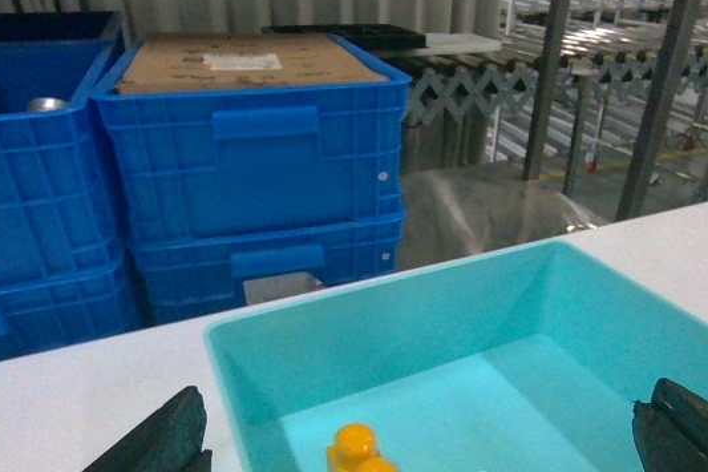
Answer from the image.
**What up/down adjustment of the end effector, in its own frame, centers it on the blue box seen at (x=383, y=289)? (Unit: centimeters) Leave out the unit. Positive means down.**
15.4

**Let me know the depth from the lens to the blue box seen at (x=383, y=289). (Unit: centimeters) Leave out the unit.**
42.5

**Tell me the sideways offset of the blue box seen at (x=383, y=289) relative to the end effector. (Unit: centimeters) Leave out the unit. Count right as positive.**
-0.8

